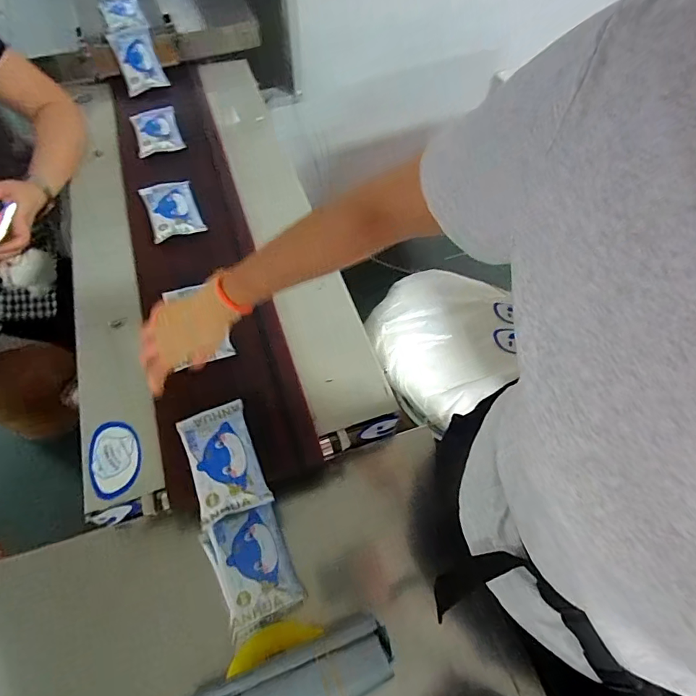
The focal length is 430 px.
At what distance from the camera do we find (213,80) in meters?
1.054

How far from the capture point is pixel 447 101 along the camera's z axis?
146.8cm

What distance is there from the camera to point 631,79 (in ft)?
0.587

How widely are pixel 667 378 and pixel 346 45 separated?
123.8cm

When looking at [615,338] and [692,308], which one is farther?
[615,338]

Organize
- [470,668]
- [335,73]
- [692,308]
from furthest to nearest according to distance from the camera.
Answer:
[335,73], [470,668], [692,308]

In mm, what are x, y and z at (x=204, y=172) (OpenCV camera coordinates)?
(-405, -495, 1220)

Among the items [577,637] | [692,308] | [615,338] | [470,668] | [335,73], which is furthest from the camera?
[335,73]

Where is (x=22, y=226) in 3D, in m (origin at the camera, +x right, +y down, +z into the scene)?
(-0.532, -0.200, 0.708)

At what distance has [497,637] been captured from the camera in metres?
0.587

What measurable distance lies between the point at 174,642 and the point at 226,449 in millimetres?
281

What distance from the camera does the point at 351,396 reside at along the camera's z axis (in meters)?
0.617

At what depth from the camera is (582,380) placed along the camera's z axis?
21.0cm

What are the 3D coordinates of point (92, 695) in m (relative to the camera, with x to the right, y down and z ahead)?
(-0.307, 0.417, 0.520)

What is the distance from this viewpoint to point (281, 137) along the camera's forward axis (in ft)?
4.193

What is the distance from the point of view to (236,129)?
3.859 ft

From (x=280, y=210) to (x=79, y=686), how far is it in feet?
4.232

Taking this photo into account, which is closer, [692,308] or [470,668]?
[692,308]

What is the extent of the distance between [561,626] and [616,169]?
0.367 meters

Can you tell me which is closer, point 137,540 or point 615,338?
point 615,338

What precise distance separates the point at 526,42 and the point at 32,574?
1.832 metres

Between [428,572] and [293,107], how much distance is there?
1.203 meters

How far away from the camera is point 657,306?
0.180 meters
